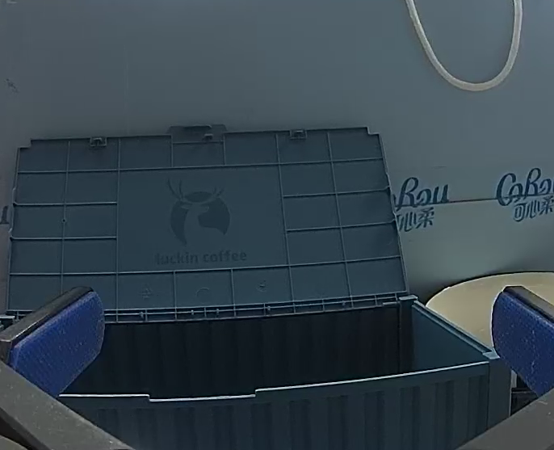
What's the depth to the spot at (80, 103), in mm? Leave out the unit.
318

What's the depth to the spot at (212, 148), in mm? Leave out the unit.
319

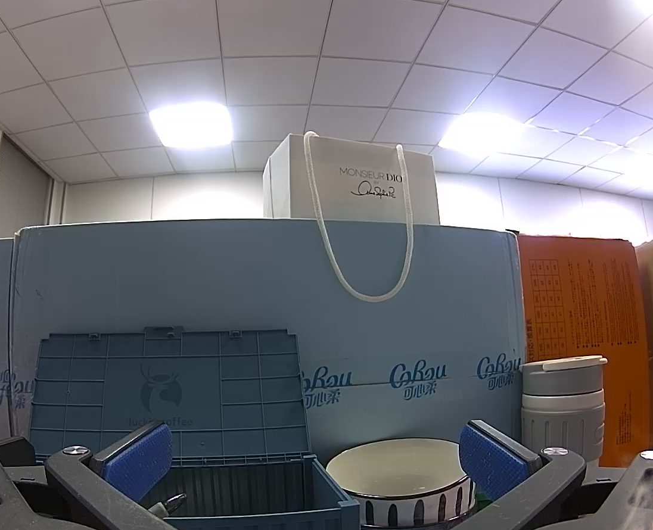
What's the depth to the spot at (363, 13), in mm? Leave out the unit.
2142

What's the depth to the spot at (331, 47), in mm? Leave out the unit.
2460

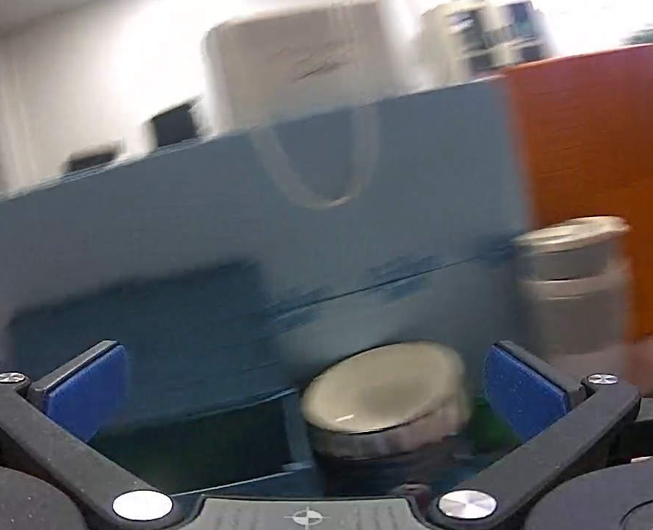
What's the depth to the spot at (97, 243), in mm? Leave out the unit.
385

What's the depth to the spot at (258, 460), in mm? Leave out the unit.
371

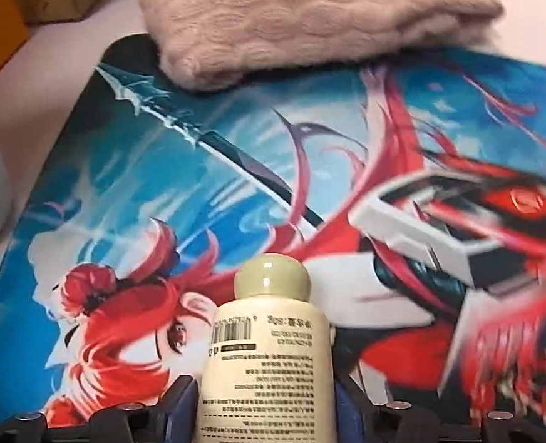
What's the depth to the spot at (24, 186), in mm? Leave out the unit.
221

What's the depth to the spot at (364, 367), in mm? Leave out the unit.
164

